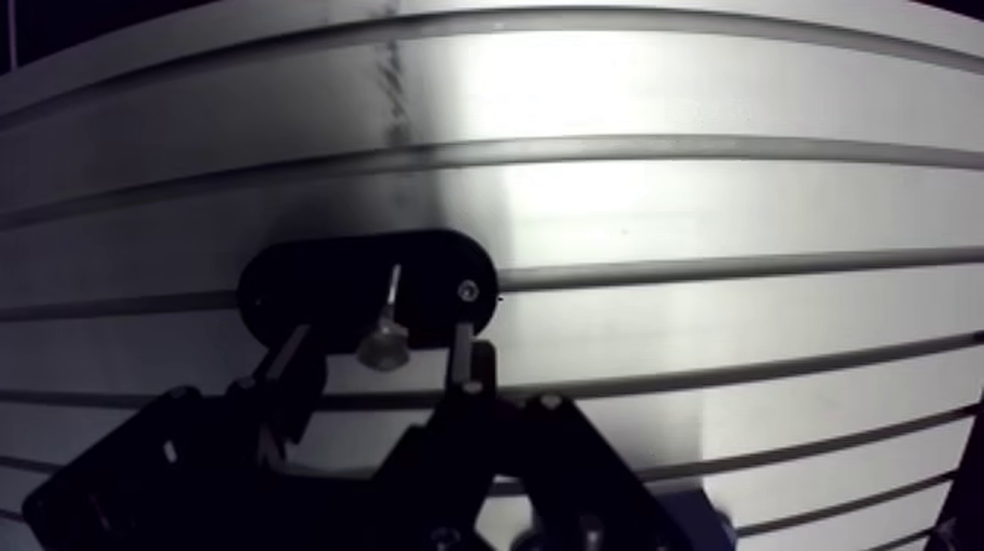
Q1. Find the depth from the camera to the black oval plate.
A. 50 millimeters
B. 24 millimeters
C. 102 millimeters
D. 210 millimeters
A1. D

